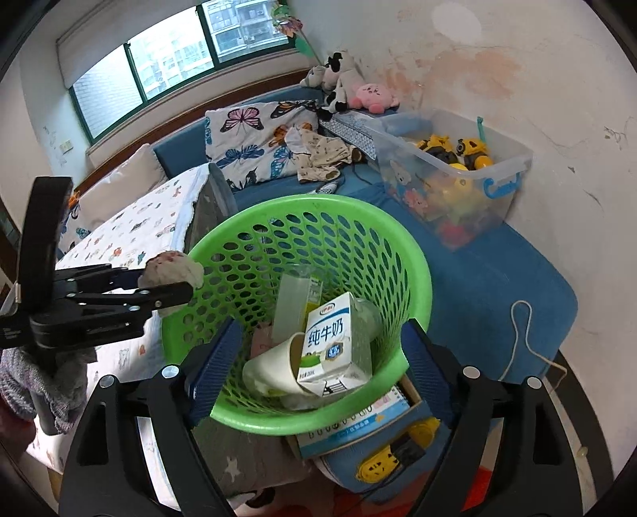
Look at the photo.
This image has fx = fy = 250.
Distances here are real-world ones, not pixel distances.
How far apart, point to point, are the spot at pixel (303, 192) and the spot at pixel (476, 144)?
Roughly 0.631 m in a straight line.

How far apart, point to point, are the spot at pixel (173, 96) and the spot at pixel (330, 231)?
Roughly 1.980 m in a straight line.

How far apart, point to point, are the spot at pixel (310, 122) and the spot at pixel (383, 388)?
Roughly 1.237 m in a straight line.

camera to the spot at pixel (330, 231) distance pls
0.324 m or so.

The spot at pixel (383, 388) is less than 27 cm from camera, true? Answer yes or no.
yes

